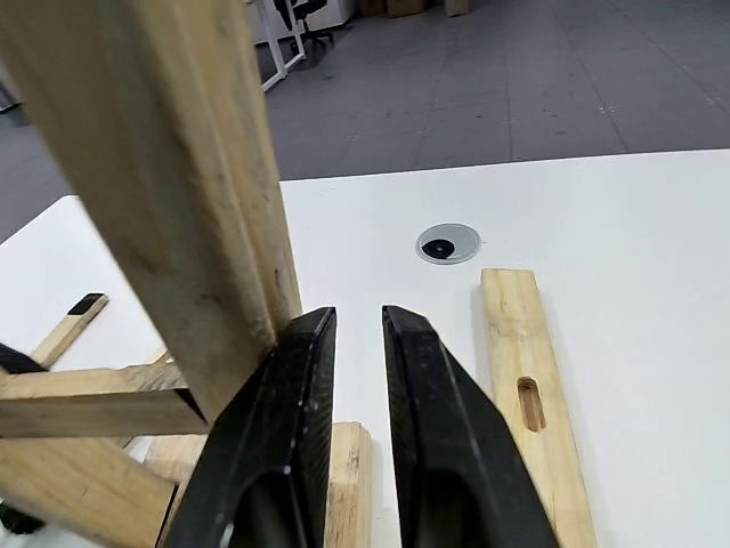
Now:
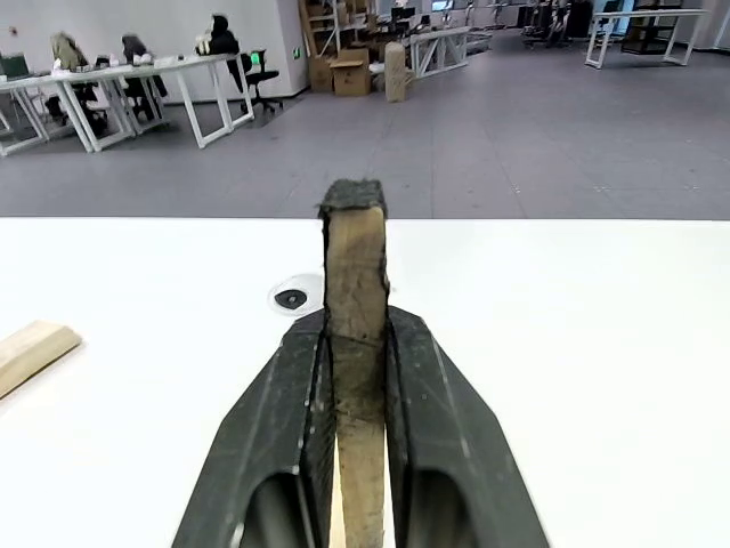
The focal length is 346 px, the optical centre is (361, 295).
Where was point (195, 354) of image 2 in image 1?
[372, 300]
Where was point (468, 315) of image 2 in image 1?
[630, 256]
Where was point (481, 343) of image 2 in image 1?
[651, 283]
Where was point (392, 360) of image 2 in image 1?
on the gripper
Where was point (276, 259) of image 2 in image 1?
[412, 212]
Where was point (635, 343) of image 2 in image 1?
out of view
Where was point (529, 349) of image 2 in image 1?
[703, 288]
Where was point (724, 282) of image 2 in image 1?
out of view
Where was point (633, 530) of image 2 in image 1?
out of view
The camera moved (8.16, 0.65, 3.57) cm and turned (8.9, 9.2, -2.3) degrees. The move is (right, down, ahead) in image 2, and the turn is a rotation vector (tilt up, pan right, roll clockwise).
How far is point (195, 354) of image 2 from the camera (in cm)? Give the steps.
In image 1: (372, 300)
Lens distortion: small
Without the rotation = (372, 300) rotated by (-8.9, -9.2, 2.3) degrees = (315, 354)
Disparity in x = 315 − 195 = 120 px
Pixels from centre = 315 − 361 = -46 px
Depth = (focal length × move right − pixels from centre × move ahead) ÷ disparity = (346 × 8.16 − (-46) × 3.57) ÷ 120 = (2823.36 − (-164.22)) ÷ 120 = 2987.58 ÷ 120 = 24.9 cm
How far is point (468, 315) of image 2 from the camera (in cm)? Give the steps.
In image 1: (630, 256)
Lens distortion: small
Without the rotation = (630, 256) rotated by (-8.9, -9.2, 2.3) degrees = (550, 320)
Disparity in x = 550 − 468 = 82 px
Pixels from centre = 550 − 361 = 189 px
Depth = (focal length × move right − pixels from centre × move ahead) ÷ disparity = (346 × 8.16 − 189 × 3.57) ÷ 82 = (2823.36 − 674.73) ÷ 82 = 2148.63 ÷ 82 = 26.2 cm
